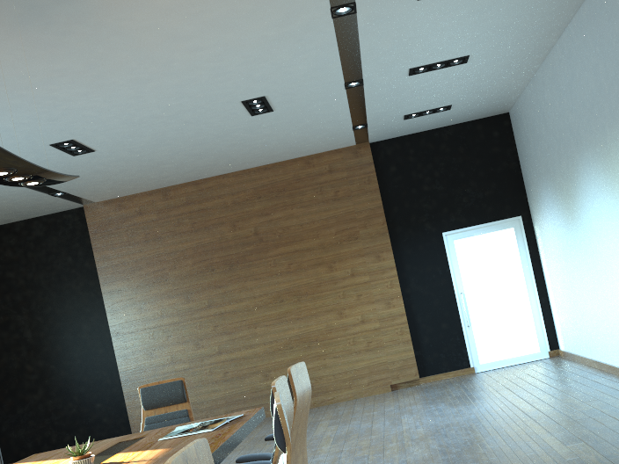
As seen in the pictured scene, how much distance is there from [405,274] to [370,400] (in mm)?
1979

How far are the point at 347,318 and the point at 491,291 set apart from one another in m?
2.20

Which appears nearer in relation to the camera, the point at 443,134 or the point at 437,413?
the point at 437,413

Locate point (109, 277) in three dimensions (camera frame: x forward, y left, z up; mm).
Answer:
(11957, 3022, -695)

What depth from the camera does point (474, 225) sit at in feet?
38.0

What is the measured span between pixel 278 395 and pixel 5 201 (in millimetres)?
8751

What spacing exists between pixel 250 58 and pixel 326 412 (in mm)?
5431

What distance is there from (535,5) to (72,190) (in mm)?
6615

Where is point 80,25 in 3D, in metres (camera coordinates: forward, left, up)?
(5.70, 1.59, 1.44)

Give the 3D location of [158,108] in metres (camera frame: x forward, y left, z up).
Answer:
(8.00, 1.49, 1.22)

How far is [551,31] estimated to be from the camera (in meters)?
8.08

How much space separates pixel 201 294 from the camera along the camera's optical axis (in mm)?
11796

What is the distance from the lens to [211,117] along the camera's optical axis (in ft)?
28.5

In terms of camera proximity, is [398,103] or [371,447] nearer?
[371,447]

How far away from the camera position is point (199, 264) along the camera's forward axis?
38.9 ft

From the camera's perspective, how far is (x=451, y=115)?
1110cm

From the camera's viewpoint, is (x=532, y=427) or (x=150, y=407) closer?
(x=150, y=407)

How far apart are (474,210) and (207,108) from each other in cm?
489

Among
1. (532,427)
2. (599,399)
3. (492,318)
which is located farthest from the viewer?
(492,318)

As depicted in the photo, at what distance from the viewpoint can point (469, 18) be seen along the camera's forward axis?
7.20 meters

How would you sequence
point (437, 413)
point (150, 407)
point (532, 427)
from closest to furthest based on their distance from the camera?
1. point (150, 407)
2. point (532, 427)
3. point (437, 413)

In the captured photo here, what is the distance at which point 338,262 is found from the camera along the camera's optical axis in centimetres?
1164

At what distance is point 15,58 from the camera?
19.9 ft
